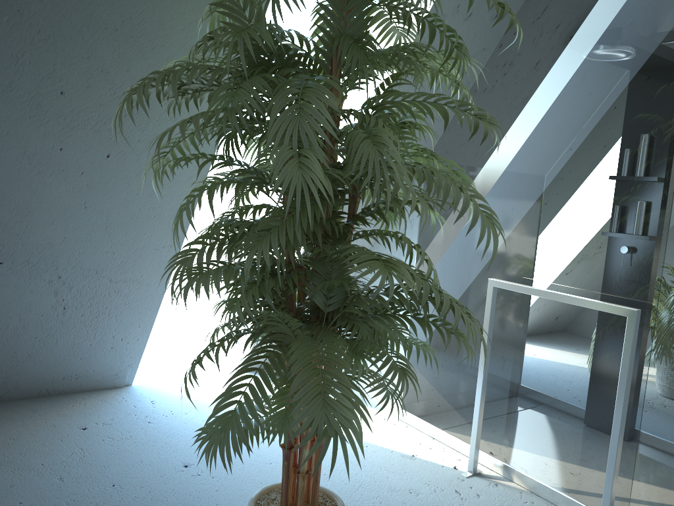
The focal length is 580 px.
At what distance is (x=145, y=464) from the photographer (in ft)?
7.86

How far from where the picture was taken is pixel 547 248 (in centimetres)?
238

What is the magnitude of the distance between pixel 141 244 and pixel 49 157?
591 mm

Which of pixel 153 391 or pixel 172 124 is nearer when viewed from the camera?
pixel 172 124

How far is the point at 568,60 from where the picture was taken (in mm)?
2303

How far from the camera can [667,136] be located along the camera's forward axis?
2.00 meters

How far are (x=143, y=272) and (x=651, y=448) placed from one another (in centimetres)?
268

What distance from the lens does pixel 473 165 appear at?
2.69 metres

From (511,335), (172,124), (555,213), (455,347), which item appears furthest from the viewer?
(455,347)

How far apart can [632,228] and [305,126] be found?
1436mm

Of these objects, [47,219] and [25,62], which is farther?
[47,219]

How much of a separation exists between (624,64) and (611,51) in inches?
3.1

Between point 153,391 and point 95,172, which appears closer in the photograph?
point 95,172

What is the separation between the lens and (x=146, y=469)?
2352 mm

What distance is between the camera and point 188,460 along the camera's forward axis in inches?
96.5

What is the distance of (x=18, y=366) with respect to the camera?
2.77 meters

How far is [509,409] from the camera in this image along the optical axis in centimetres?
252

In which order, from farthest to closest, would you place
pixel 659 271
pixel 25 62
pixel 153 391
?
pixel 153 391 → pixel 659 271 → pixel 25 62

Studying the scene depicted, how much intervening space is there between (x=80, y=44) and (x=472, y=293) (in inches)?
73.6

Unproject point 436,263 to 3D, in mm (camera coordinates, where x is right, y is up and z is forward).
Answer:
(492, -50, 2882)

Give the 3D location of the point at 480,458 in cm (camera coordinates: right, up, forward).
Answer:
(65, -93, 264)

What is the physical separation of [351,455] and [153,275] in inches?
48.4

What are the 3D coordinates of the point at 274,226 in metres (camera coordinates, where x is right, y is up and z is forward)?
(-0.15, 0.06, 1.39)
